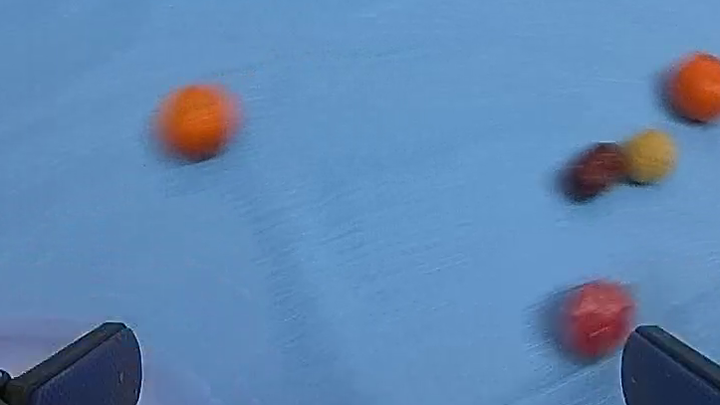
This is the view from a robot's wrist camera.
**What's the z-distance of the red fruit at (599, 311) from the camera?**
29.2 centimeters

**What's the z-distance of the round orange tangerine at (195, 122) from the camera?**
35.9 centimeters

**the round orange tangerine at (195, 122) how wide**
3.9 centimeters

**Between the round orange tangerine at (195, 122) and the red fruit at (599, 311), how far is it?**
21.0 centimeters

